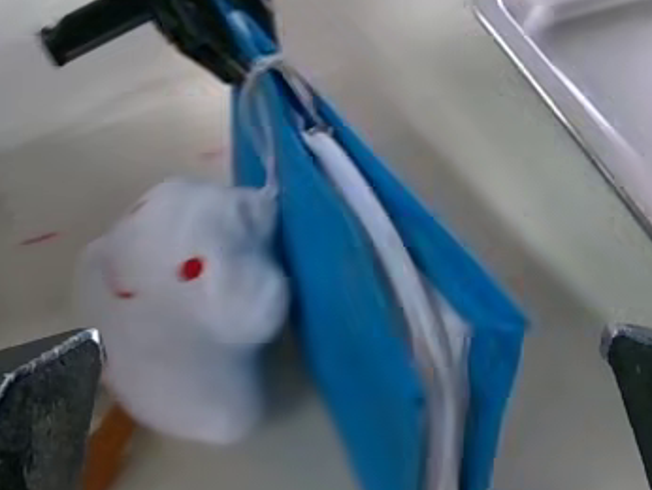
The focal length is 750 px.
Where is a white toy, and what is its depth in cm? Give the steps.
Position in the image: (183, 296)
Edge pixels: (161, 431), (200, 181)
Span in the image = √((200 - 161)² + (431 - 181)²) = 253 px
Physical span ≈ 7.1 cm
Distance from the camera = focal length · physical span / span in the image = 750 · 7.1 / 253 = 21.0 cm
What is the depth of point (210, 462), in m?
0.210
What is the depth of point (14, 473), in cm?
7.1
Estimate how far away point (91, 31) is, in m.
0.260
